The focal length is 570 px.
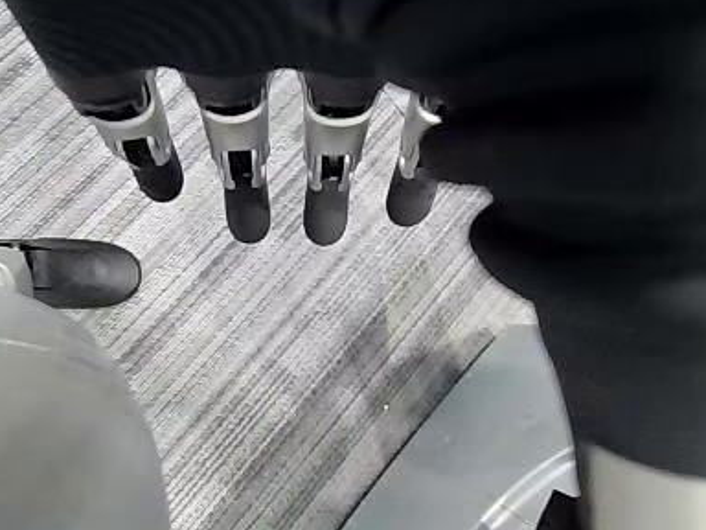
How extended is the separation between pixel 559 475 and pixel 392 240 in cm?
32.5

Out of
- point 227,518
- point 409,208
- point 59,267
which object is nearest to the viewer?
point 409,208

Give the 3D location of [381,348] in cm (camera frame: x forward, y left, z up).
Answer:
(69.4, -3.3, -10.2)

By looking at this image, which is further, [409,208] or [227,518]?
[227,518]

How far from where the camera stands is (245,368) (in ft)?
2.02

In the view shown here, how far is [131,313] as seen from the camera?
1.849 ft

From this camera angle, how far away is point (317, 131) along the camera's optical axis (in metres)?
0.15

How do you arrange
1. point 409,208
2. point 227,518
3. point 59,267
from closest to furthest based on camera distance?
point 409,208 → point 59,267 → point 227,518

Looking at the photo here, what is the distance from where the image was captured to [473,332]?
750mm

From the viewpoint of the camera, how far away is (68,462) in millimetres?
167

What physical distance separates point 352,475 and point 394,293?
22.2 centimetres

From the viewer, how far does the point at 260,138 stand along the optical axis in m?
0.16

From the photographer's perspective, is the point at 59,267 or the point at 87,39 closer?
the point at 87,39

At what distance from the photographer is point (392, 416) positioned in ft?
2.26

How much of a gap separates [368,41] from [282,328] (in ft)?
1.89

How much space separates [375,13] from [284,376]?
59.1 centimetres

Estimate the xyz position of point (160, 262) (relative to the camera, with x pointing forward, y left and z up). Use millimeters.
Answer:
(582, 200, 3)

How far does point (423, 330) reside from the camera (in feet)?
2.37

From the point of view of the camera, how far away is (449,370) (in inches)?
28.66

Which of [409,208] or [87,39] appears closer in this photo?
[87,39]

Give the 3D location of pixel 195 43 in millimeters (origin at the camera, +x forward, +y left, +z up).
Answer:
(90, 25, 34)

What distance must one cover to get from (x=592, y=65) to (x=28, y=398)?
18.0 centimetres

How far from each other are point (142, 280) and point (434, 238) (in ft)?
1.17
